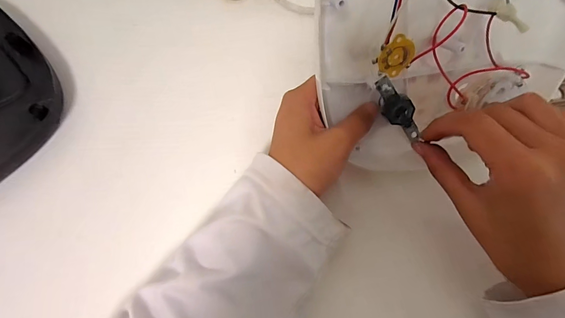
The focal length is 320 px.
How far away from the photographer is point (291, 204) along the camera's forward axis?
194mm

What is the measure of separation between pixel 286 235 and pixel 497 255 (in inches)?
4.99

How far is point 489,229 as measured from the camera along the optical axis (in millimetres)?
184

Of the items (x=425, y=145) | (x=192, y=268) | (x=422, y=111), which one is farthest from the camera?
(x=422, y=111)

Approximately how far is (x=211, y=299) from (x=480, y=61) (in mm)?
255

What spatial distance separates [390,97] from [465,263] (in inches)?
5.49

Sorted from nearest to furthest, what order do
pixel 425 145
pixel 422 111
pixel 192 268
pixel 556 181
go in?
pixel 556 181 < pixel 192 268 < pixel 425 145 < pixel 422 111

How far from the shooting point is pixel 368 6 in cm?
20.5

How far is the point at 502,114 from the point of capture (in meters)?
0.181

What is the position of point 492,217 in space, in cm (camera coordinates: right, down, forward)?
(12.2, 3.4, 18.0)

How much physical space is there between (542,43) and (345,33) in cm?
15.7

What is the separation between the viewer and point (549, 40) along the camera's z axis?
0.231 m

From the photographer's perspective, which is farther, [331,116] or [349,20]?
[331,116]

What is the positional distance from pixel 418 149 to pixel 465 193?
0.042 metres

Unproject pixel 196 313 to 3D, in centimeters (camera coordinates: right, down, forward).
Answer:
(-4.9, 8.8, 18.1)

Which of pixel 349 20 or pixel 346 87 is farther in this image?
pixel 346 87

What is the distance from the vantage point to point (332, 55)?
213mm

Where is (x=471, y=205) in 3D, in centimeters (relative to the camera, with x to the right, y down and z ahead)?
(11.8, 2.9, 19.4)

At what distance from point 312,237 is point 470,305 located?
136mm

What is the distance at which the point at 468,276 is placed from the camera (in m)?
0.235

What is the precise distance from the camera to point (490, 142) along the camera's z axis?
6.68 inches

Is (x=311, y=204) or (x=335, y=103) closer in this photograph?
(x=311, y=204)

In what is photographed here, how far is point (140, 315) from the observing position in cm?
18.7
